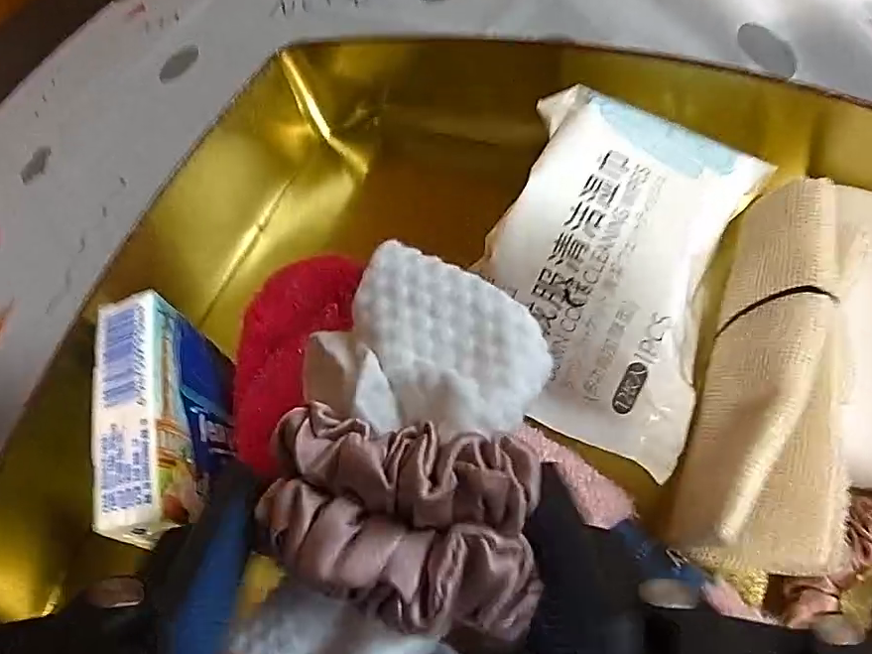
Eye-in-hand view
The mauve scrunchie at <412, 475> is how far from the beige cloth at <759, 488>?
=> roughly 0.075 m
Test: the mauve scrunchie at <412, 475> width greater than 0.04 m? Reply YES or NO.
=> NO
How long does the mauve scrunchie at <412, 475> measure from end to end?
=> roughly 0.047 m
